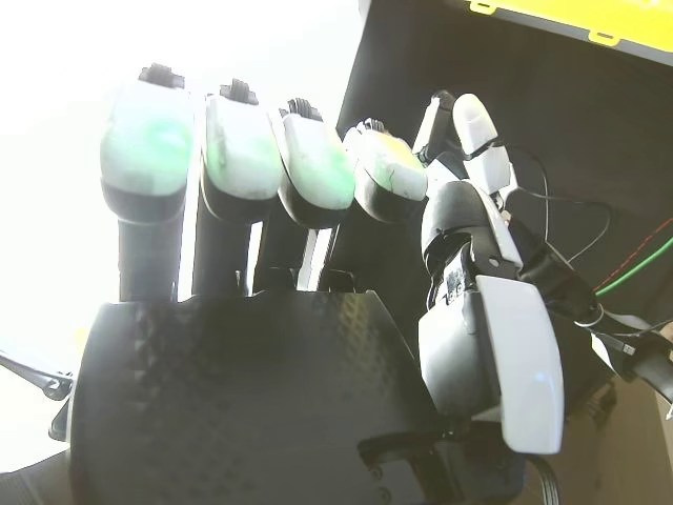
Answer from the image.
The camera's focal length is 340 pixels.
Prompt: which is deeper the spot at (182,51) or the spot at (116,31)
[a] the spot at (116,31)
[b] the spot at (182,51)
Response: b

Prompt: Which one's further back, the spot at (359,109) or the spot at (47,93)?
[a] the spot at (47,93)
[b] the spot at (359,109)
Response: b

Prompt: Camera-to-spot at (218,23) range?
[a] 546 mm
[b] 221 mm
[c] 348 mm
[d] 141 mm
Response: c

